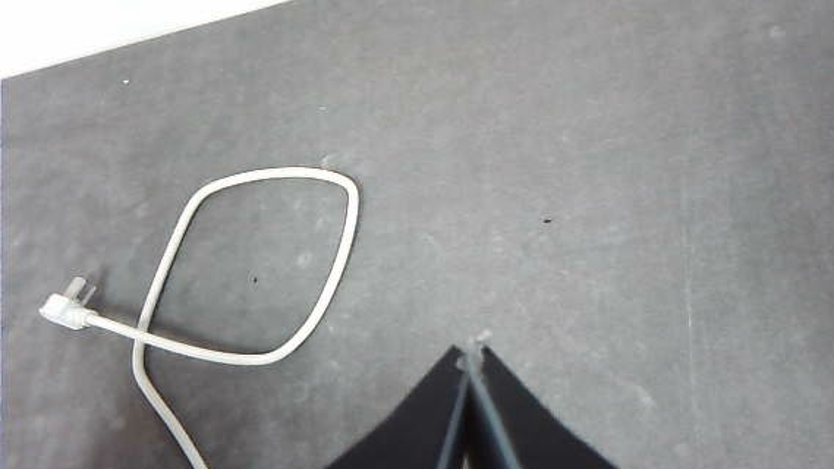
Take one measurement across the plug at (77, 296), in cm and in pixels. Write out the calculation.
Actual size ≈ 3.8 cm
Edge pixels: (59, 322), (88, 283)
Apparent size = √((88 - 59)² + (322 - 283)²) = 49 px
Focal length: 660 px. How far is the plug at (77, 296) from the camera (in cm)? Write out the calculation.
Distance = focal length × actual size / apparent size = 660 × 3.8 / 49 = 51.2 cm
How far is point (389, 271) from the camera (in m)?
0.477
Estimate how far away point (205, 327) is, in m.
0.493
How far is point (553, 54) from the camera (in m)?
0.526
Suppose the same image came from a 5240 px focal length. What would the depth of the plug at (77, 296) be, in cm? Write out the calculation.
Distance = focal length × actual size / apparent size = 5240 × 3.8 / 49 = 406.4 cm
